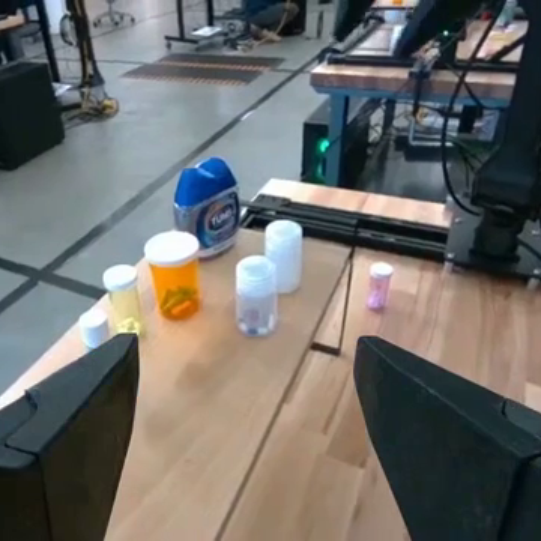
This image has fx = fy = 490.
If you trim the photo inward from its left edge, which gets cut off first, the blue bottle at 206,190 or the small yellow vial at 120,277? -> The small yellow vial.
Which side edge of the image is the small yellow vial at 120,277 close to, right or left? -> Left.
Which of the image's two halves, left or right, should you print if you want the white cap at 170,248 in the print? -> Left.
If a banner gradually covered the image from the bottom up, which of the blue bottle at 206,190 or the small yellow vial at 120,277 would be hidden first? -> The small yellow vial.
